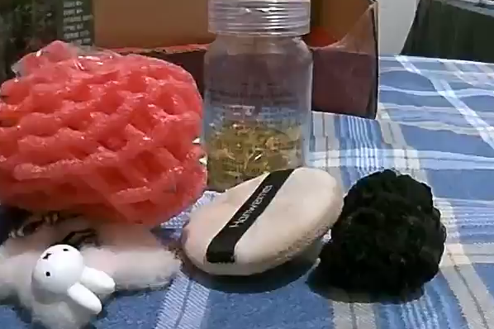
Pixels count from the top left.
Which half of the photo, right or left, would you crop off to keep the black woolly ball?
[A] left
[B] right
A
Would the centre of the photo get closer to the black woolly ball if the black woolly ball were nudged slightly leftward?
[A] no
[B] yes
B
